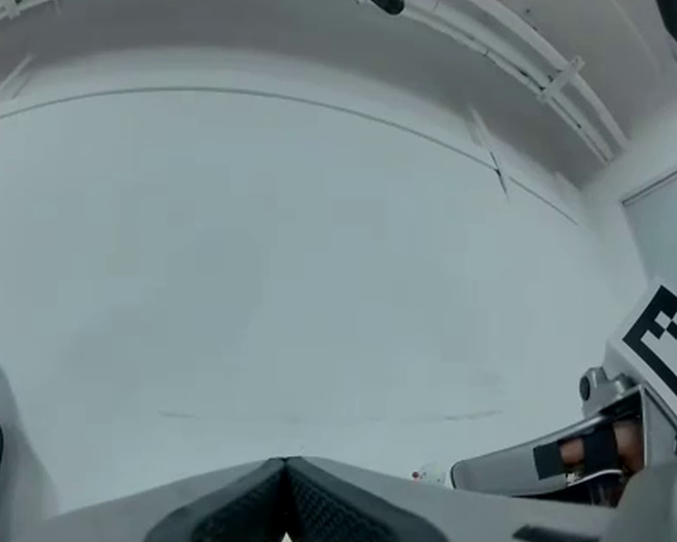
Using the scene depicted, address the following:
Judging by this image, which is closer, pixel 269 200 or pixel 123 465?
pixel 123 465

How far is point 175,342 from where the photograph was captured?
1.598ft

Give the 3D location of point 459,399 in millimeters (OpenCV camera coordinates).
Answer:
(380, 365, 709)

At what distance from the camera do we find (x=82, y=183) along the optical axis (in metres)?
0.548

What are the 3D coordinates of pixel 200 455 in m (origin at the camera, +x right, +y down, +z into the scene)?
(-0.286, 0.393, 0.406)

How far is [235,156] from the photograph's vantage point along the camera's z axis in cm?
75.8

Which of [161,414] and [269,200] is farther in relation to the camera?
[269,200]

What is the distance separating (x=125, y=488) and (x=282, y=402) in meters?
0.427

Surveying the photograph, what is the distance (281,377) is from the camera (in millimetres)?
547

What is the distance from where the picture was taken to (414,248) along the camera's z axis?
856 mm

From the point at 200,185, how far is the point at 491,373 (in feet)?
3.547

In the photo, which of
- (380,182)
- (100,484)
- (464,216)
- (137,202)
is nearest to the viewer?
(100,484)

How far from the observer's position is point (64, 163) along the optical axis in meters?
0.550

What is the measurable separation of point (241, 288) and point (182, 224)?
24.2cm

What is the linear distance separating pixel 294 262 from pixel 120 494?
2.363 feet

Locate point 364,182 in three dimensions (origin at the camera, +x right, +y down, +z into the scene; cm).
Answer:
(9.3, -30.0, 89.6)

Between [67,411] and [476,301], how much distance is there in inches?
48.60

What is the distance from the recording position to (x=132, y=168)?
624 millimetres

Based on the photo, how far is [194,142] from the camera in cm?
73.2

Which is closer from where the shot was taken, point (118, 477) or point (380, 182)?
point (118, 477)

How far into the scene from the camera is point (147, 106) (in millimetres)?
743

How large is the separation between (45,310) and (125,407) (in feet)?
1.126

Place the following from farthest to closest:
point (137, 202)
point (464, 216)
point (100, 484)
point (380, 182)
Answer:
1. point (464, 216)
2. point (380, 182)
3. point (137, 202)
4. point (100, 484)
